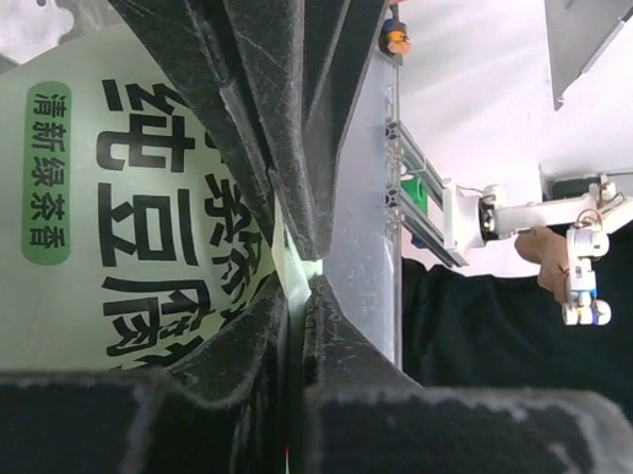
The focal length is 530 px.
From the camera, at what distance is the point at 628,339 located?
0.95 metres

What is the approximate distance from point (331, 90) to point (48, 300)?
8.8cm

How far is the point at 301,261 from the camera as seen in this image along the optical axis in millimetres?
132

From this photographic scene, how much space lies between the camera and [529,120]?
1886mm

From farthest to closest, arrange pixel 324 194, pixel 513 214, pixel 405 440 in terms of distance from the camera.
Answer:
pixel 513 214 > pixel 324 194 > pixel 405 440

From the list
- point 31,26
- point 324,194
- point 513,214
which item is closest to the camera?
point 324,194

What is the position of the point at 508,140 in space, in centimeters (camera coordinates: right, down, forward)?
(75.3, -38.0, 204.6)

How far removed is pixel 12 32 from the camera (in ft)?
0.96

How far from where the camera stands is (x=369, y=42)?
137 millimetres

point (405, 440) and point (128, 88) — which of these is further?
point (128, 88)

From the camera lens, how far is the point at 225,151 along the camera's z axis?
116mm

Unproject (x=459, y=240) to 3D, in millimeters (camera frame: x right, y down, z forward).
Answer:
(292, 7, 1075)

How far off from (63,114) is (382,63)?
81.1 centimetres

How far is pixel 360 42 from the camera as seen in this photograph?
136mm

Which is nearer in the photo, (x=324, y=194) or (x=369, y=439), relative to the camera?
(x=369, y=439)

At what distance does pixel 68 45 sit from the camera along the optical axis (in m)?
0.15

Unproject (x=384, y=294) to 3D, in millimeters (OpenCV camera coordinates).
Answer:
(100, 84, 777)

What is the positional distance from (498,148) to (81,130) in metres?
2.17

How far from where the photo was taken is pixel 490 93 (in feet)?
5.58

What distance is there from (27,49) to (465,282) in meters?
0.97

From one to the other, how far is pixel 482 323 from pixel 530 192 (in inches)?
62.67

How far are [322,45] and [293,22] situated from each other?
0.02m
